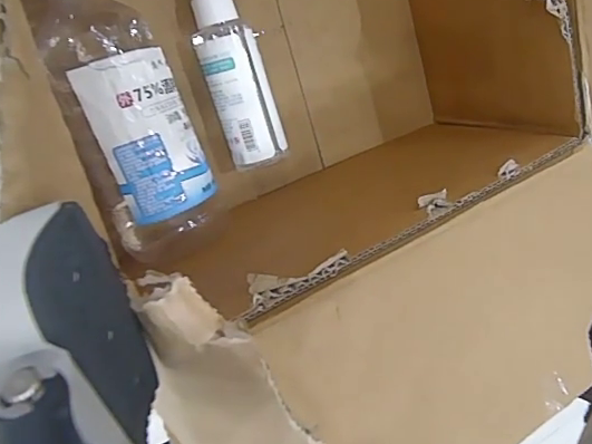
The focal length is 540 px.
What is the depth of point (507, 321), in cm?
28.4
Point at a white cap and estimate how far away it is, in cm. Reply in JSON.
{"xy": [214, 8], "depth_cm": 32.4}
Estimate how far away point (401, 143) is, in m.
0.416
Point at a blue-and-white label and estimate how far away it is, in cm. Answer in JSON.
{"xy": [130, 98], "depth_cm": 27.8}
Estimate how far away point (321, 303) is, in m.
0.252
